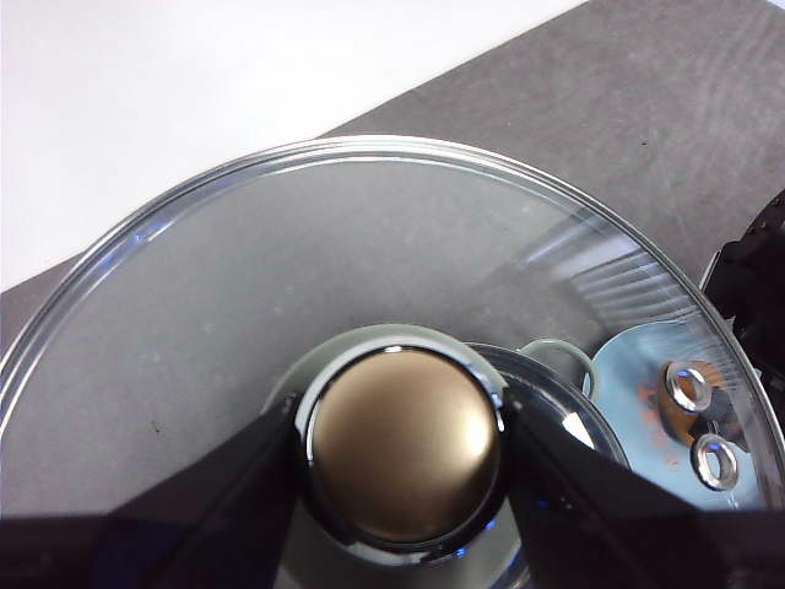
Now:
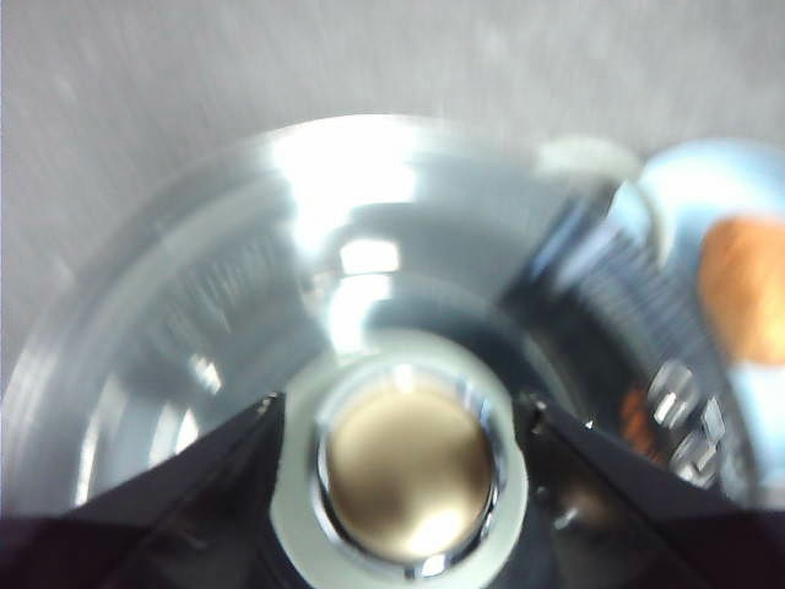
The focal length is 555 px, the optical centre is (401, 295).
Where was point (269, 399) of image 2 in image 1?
on the gripper
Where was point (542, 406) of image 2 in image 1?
on the gripper
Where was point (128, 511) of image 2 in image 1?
on the gripper
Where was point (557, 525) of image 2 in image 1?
on the gripper
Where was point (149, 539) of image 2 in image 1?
on the gripper
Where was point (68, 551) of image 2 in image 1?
on the gripper
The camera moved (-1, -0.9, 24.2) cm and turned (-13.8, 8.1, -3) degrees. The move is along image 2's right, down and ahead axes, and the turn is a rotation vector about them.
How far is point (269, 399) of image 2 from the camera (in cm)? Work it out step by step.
In image 1: it moves with the camera, so can't triangulate
Depth ≈ 12.5 cm
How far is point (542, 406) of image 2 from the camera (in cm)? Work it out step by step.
In image 1: it moves with the camera, so can't triangulate
Depth ≈ 11.8 cm
